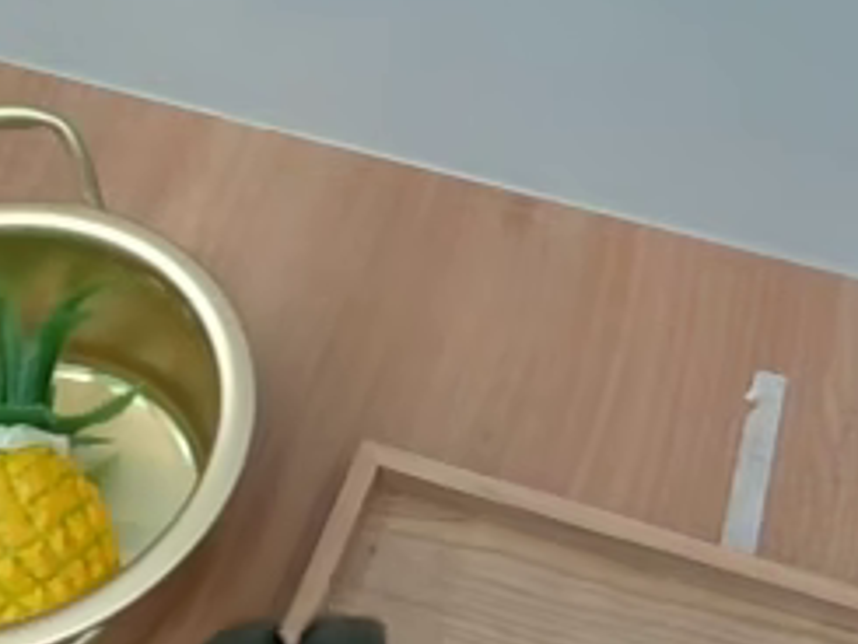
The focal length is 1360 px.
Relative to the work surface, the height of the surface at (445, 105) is 4 cm.
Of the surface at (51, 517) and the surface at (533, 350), the surface at (51, 517) is higher.
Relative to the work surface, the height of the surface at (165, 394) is 2 cm.
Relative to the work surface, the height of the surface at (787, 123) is 7 cm.
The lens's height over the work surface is 41 cm.
